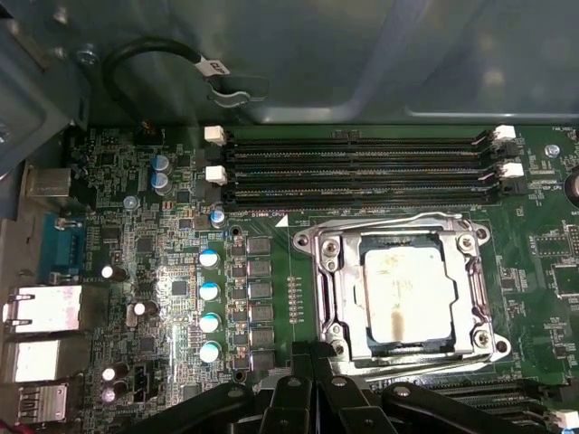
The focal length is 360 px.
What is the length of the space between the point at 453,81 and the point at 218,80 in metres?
0.11

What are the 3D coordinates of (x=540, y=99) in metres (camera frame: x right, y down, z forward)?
(0.130, -0.063, 0.183)

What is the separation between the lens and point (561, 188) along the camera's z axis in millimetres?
197

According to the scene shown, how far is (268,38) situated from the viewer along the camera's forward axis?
0.447ft

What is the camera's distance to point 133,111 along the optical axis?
0.522 ft

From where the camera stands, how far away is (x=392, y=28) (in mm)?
132

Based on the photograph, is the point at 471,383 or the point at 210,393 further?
the point at 471,383

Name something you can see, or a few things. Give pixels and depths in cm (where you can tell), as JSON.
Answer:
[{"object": "thin lever wire", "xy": [418, 364]}, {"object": "cpu cover", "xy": [397, 232], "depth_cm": 17.7}]

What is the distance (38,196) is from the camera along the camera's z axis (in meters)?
0.14

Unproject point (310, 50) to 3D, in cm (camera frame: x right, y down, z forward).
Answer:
(0.9, -6.8, 14.3)

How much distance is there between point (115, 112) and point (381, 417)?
16.5 centimetres

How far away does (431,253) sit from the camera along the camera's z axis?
173 millimetres

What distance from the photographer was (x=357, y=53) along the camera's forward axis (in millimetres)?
146

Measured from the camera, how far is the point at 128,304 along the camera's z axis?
0.16 meters

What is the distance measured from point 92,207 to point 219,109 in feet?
0.25

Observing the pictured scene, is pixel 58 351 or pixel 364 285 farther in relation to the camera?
pixel 364 285

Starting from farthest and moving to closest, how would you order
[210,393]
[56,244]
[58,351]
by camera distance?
[56,244] → [58,351] → [210,393]

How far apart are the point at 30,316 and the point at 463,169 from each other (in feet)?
0.68
